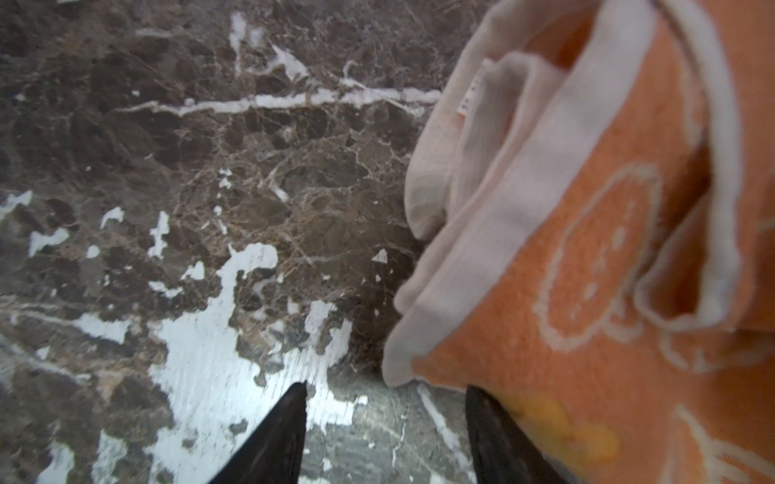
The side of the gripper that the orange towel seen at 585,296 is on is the right.
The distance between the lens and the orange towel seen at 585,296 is 0.07m.
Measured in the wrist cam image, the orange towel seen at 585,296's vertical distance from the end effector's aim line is 0.04m up.
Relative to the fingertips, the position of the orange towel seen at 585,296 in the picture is higher.
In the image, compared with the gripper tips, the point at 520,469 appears lower.
